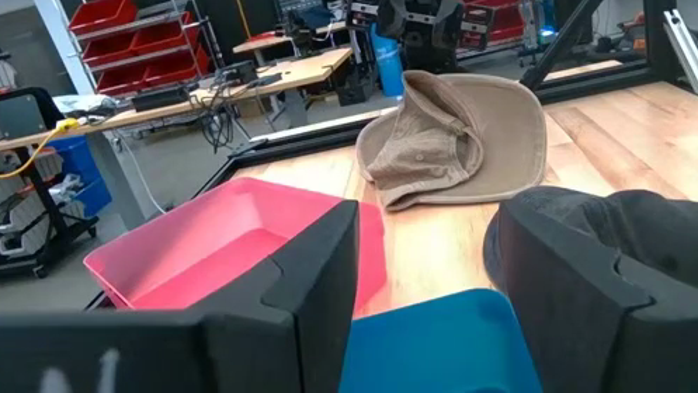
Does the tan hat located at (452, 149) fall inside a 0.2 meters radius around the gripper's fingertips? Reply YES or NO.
NO
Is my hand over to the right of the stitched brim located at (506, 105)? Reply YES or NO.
NO
